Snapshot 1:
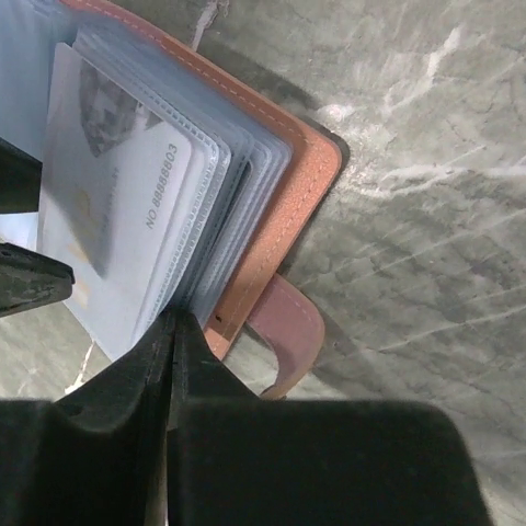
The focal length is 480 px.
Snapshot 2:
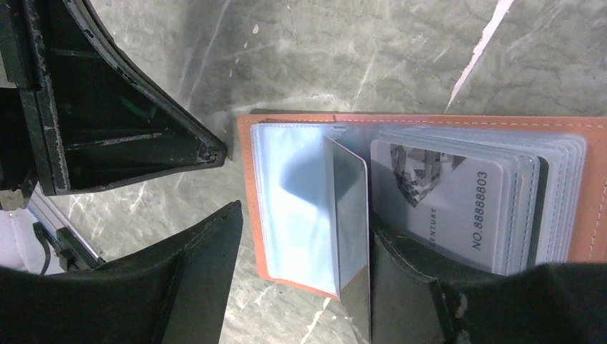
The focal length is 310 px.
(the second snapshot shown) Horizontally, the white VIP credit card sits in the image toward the right.
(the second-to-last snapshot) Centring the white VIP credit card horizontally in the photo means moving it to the right.
